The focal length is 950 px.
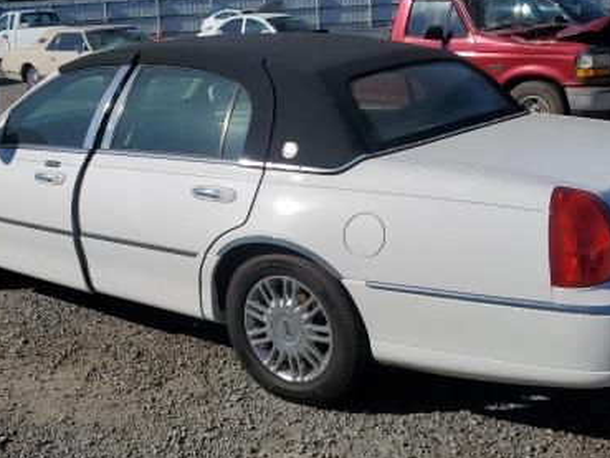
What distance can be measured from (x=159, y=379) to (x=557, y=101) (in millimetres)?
7037

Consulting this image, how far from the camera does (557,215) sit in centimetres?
342

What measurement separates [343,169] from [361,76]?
2.19 feet

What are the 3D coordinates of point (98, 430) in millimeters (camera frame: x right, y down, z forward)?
(-887, 866, 4005)

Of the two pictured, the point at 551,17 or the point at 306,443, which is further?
the point at 551,17

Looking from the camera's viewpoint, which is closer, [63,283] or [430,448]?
[430,448]

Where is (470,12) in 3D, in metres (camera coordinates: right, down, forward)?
(1.86, -2.44, 10.93)

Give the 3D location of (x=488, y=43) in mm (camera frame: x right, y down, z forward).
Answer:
(2005, -2028, 10610)

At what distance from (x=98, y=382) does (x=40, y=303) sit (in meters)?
1.30

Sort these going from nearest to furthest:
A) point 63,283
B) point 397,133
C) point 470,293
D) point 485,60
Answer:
point 470,293, point 397,133, point 63,283, point 485,60

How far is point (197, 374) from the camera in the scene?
14.9 feet

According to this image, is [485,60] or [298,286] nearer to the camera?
[298,286]

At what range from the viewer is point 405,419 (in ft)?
13.1

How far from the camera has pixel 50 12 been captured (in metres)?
27.8

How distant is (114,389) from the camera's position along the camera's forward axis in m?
4.41

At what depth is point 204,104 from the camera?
444cm

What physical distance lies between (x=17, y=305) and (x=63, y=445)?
191 cm

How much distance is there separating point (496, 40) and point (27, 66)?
13.5 m

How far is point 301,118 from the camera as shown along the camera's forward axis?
4076mm

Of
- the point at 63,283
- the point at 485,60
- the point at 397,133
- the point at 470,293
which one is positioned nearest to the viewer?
the point at 470,293

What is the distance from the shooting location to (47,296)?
572 cm

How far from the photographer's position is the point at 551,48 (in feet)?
33.8

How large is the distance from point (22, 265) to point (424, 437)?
2506mm
